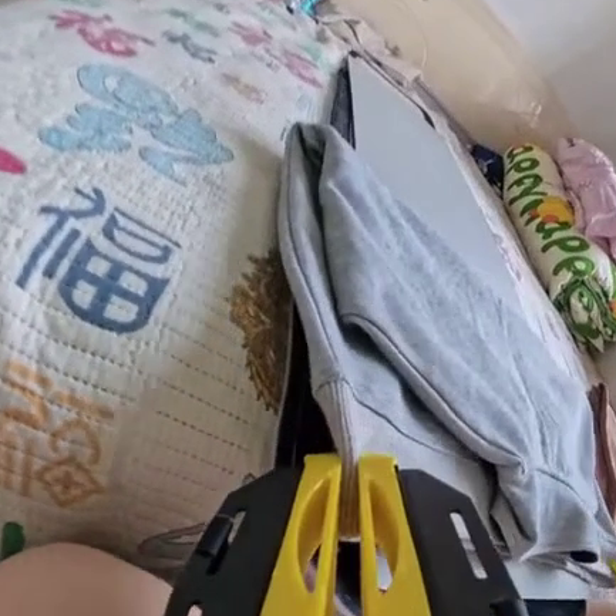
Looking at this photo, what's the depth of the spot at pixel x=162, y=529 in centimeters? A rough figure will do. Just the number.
23
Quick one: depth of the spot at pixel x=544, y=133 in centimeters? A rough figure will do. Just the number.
243
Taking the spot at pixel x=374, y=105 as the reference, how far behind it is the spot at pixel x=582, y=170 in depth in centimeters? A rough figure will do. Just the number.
81
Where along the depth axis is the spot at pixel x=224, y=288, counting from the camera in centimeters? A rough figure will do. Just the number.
29
